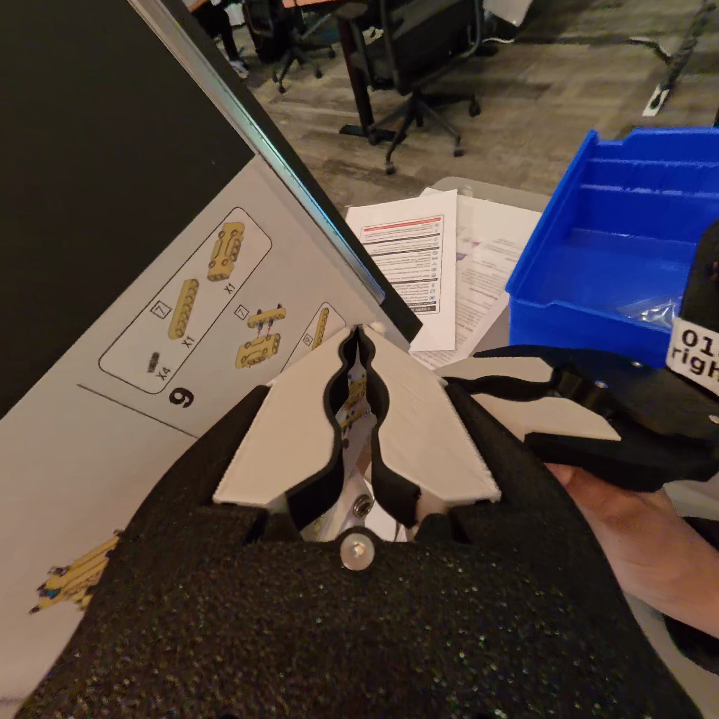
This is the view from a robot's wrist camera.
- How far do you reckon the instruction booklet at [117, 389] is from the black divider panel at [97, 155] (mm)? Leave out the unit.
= 64
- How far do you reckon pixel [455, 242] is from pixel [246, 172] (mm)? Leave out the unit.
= 354
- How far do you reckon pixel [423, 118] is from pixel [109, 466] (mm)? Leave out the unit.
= 2508
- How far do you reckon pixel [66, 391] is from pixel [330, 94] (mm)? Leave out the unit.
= 3389
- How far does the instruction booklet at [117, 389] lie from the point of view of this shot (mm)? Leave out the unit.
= 88
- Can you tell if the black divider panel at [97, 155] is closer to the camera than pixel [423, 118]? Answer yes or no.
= yes
